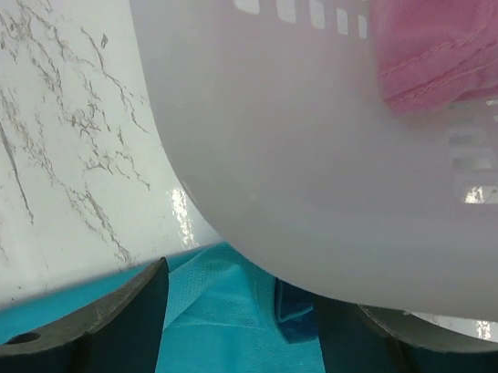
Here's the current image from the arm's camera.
Does the part of the cloth at x=444, y=52 lie within pixel columns width / 2 to width?
Answer:
Yes
Starting from the centre of the picture, which direction leads away from the cloth at x=444, y=52, left or right?
Answer:
Left
If something struck the white plastic basket at x=366, y=205 on its right as seen in the photo, would the white plastic basket at x=366, y=205 move toward the edge or the middle of the frame?
Answer:
The middle
